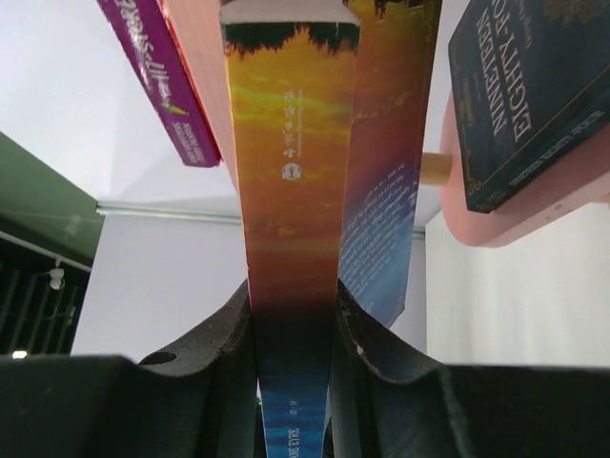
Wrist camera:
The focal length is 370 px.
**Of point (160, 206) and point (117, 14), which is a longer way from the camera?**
point (160, 206)

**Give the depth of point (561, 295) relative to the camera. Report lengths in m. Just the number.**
0.451

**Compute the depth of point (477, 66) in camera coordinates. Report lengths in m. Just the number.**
0.244

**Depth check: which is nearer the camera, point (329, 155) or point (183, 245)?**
point (329, 155)

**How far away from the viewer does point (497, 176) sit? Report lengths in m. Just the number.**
0.216

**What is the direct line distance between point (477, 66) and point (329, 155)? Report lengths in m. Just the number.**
0.217

